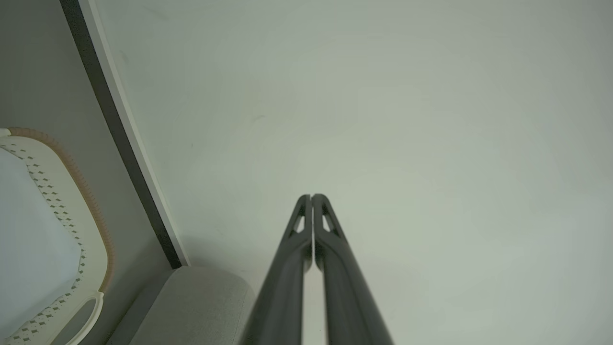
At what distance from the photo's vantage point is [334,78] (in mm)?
498

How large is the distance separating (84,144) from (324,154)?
545mm

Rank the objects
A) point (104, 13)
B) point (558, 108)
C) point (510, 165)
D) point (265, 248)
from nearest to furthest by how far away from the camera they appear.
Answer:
point (104, 13) < point (558, 108) < point (510, 165) < point (265, 248)

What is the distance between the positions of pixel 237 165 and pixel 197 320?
393 millimetres

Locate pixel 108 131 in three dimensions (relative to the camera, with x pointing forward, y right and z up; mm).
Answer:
(554, -487, 126)

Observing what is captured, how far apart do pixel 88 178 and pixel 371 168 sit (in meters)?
0.67

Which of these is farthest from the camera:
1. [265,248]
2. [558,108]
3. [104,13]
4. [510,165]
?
[265,248]

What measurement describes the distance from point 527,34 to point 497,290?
86.0cm

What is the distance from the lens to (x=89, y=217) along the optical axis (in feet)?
1.22

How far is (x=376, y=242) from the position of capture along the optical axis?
0.75 meters

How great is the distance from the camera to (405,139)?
1.859 feet

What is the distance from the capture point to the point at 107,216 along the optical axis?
558mm

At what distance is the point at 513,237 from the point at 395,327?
0.60 meters

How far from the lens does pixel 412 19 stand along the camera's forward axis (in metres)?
0.44

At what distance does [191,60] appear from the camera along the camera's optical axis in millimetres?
483

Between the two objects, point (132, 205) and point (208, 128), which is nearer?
point (208, 128)

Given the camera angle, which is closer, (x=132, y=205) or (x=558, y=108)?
(x=558, y=108)

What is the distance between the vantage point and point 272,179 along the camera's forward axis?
25.02 inches

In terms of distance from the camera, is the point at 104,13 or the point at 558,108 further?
the point at 558,108

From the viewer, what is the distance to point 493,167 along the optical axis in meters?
0.59

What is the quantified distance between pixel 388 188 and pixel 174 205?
2.057 feet

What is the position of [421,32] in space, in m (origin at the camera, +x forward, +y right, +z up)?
(0.448, 0.224, 0.295)

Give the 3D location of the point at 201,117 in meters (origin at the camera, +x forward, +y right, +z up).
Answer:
(0.546, -0.249, 0.154)
